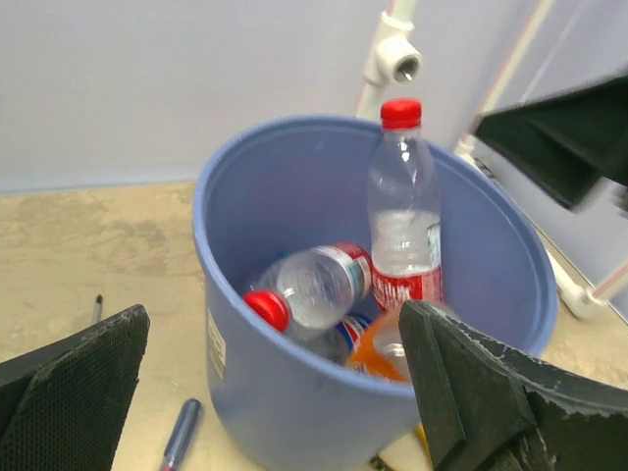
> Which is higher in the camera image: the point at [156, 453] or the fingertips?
The fingertips.
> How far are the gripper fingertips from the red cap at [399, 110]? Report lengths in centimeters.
23.0
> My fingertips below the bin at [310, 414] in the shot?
No.
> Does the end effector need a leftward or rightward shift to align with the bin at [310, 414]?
right
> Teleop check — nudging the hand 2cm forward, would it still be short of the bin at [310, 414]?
No.
